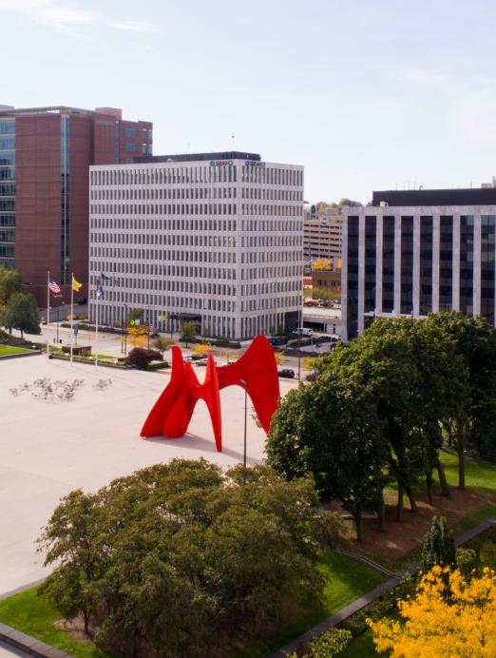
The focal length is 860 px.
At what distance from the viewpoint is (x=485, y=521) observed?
52844mm

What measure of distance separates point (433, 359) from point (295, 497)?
17850 millimetres

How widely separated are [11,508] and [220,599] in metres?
23.1

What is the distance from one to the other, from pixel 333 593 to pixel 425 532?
10.7m

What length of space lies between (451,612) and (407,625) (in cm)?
145

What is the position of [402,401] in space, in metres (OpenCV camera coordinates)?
(8.86, 4.17, 49.47)

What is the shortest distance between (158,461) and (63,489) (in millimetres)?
8896

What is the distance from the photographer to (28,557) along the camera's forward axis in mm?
45906

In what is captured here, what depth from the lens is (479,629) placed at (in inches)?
1016

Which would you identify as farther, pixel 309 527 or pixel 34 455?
pixel 34 455

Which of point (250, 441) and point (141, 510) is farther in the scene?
point (250, 441)

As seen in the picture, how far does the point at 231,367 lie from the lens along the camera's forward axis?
2625 inches

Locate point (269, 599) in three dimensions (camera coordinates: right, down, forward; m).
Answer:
(0.85, 10.78, 34.38)

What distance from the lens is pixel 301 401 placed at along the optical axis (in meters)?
47.6

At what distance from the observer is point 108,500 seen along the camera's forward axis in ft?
129

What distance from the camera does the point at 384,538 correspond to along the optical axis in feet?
161

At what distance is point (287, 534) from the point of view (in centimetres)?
3606

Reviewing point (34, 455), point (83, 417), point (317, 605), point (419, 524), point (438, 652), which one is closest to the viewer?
point (438, 652)

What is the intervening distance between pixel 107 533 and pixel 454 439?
1542 inches

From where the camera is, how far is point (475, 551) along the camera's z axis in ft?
157

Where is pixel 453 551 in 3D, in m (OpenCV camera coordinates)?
(9.68, 10.44, 40.59)

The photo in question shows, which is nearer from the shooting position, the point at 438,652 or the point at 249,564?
the point at 438,652

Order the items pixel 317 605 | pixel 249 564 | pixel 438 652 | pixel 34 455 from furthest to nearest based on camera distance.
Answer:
1. pixel 34 455
2. pixel 317 605
3. pixel 249 564
4. pixel 438 652
